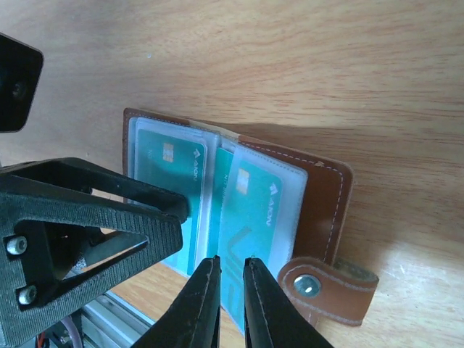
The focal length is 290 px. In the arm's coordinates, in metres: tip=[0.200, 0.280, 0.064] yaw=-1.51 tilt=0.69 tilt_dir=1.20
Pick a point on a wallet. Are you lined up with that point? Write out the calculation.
Wallet: at (270, 202)
Where the gripper would land if lowered straight down: (276, 242)
Gap right in the picture ≈ -0.004 m
Gap up in the picture ≈ 0.016 m
Picture right, in the arm's axes = (cos(yaw), sin(yaw)) = (cos(-1.51), sin(-1.51)) = (0.061, -0.998)
Picture up, in the arm's axes = (-sin(yaw), cos(yaw)) = (0.998, 0.061)
Move = gap right * picture right + gap up * picture up = -0.004 * (0.061, -0.998) + 0.016 * (0.998, 0.061) = (0.016, 0.005) m
Target = tip + move = (0.200, 0.280) + (0.016, 0.005) = (0.216, 0.285) m
Length of the move = sqrt(0.016^2 + 0.005^2) = 0.017 m
Lined up (within 0.02 m)? 0.017 < 0.02, so yes
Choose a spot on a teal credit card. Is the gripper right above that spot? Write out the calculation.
Teal credit card: at (250, 208)
Where the gripper would land if lowered straight down: (276, 242)
Gap right in the picture ≈ -0.016 m
Gap up in the picture ≈ 0.010 m
Picture right, in the arm's axes = (cos(yaw), sin(yaw)) = (cos(-1.51), sin(-1.51)) = (0.061, -0.998)
Picture up, in the arm's axes = (-sin(yaw), cos(yaw)) = (0.998, 0.061)
Move = gap right * picture right + gap up * picture up = -0.016 * (0.061, -0.998) + 0.010 * (0.998, 0.061) = (0.009, 0.017) m
Target = tip + move = (0.200, 0.280) + (0.009, 0.017) = (0.209, 0.297) m
Length of the move = sqrt(0.009^2 + 0.017^2) = 0.019 m
Lined up (within 0.02 m)? 0.019 < 0.02, so yes
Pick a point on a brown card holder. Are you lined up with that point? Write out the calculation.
Brown card holder: at (344, 286)
Where the gripper would land if lowered straight down: (276, 242)
Gap right in the picture ≈ 0.030 m
Gap up in the picture ≈ -0.007 m
Picture right, in the arm's axes = (cos(yaw), sin(yaw)) = (cos(-1.51), sin(-1.51)) = (0.061, -0.998)
Picture up, in the arm's axes = (-sin(yaw), cos(yaw)) = (0.998, 0.061)
Move = gap right * picture right + gap up * picture up = 0.030 * (0.061, -0.998) + (-0.007) * (0.998, 0.061) = (-0.005, -0.030) m
Target = tip + move = (0.200, 0.280) + (-0.005, -0.030) = (0.195, 0.250) m
Length of the move = sqrt((-0.005)^2 + (-0.030)^2) = 0.030 m
Lined up (within 0.02 m)? 0.030 >= 0.02, so no
